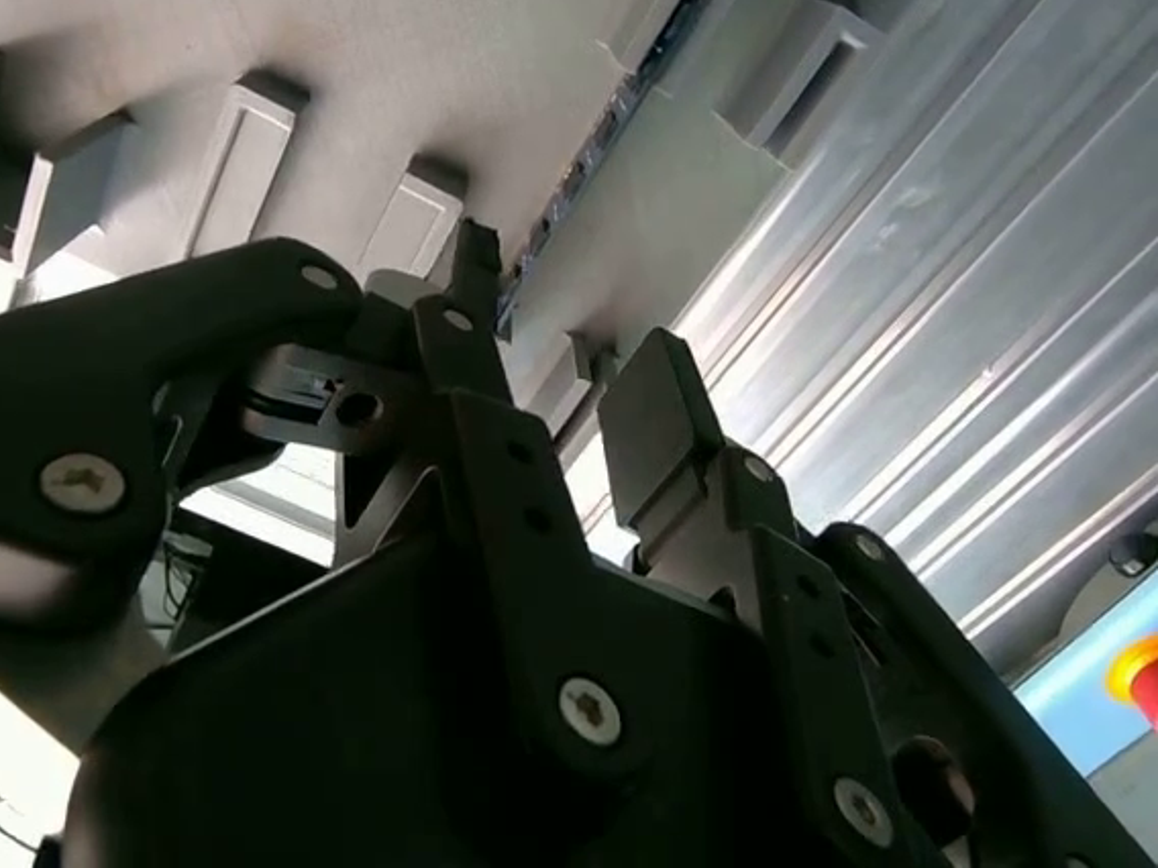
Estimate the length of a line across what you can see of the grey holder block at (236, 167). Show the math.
Real size: about 1.7 cm
Edges: (207, 155), (273, 183)
Size in the image = sqrt((273 - 207)^2 + (183 - 155)^2) = 72 px
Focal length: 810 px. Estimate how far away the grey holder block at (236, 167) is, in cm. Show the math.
Depth = focal length * real size / size in the image = 810 * 1.7 / 72 = 19.1 cm
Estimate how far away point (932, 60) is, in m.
0.21
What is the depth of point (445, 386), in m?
0.10
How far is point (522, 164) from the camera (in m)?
0.22
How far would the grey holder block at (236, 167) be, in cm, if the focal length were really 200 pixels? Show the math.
Depth = focal length * real size / size in the image = 200 * 1.7 / 72 = 4.7 cm
